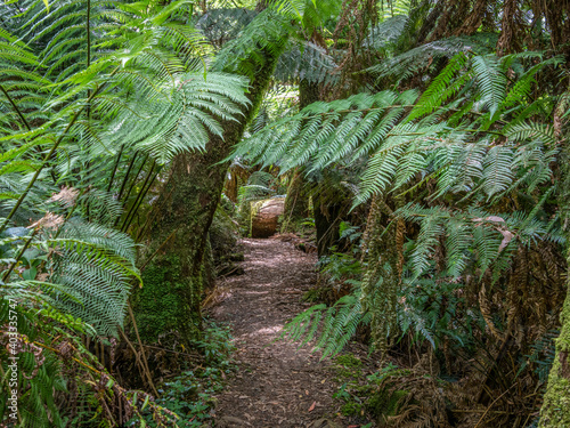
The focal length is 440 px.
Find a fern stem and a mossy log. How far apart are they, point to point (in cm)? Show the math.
Fern stem: at (141, 348), depth ≈ 277.2 cm
Mossy log: at (193, 218), depth ≈ 344.4 cm
Gap across the image ≈ 84.1 cm
Depth gap = 344.4 - 277.2 = 67.2 cm
Total distance = sqrt(gap across the image^2 + depth gap^2) = sqrt(84.1^2 + 67.2^2) = 107.7 cm
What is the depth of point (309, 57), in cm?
423.3
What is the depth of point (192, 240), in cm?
346.7
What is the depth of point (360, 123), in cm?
217.0
